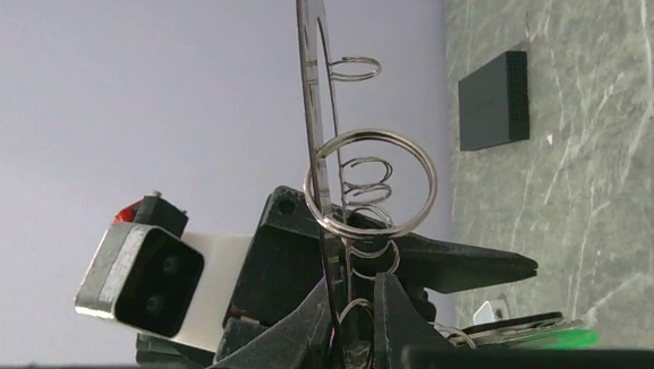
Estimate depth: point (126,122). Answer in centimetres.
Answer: Approx. 79.5 cm.
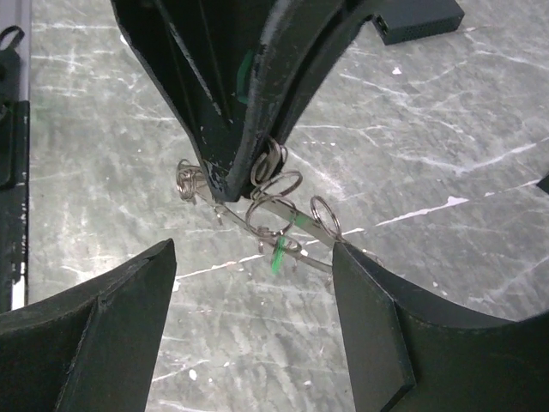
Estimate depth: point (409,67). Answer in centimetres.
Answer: Approx. 45.6 cm.
